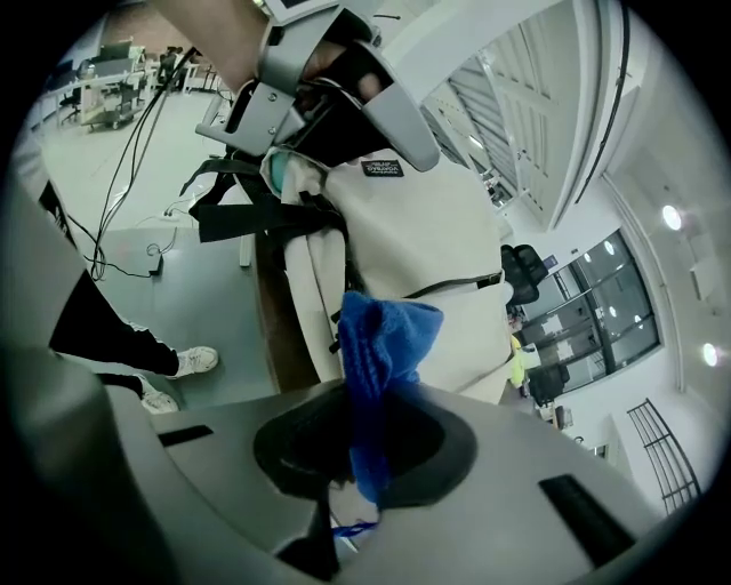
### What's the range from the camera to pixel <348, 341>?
Depth: 83 mm.

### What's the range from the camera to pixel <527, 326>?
Depth: 3874 mm.

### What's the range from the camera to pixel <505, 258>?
Depth: 1129 mm.

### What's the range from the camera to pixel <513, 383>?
Depth: 372 mm.

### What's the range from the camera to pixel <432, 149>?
Depth: 107 mm.

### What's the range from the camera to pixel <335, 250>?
Depth: 135 mm.

